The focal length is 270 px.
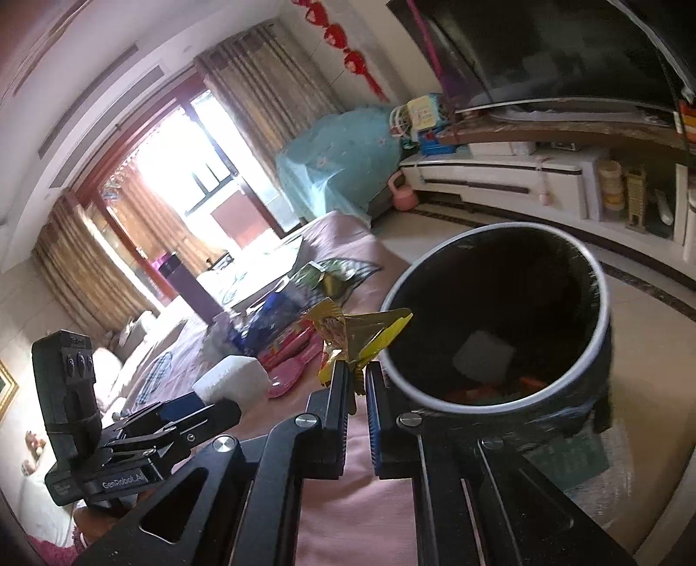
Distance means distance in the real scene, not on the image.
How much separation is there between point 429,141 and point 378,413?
4.939ft

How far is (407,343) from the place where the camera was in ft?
0.82

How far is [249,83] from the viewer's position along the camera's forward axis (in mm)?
1725

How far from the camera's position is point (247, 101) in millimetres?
1806

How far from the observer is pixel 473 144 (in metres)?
0.94

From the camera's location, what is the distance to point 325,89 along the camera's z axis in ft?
6.52

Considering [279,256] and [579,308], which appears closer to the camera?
[579,308]

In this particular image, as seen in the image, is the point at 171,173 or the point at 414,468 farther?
the point at 171,173

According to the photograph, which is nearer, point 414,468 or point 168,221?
point 414,468

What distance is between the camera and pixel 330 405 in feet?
0.29

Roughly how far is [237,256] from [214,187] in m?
1.10

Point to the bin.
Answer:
(596, 331)

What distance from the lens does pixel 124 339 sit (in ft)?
6.12

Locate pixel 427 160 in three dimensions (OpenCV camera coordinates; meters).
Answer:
(0.401, -0.752, 1.267)

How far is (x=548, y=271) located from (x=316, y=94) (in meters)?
2.67

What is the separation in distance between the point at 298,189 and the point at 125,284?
6.380ft

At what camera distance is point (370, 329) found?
13.6cm

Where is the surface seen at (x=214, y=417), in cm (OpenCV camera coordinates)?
(-8.1, 6.9, 13.0)

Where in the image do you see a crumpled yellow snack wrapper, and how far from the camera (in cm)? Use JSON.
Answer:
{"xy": [361, 335], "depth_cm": 13.4}
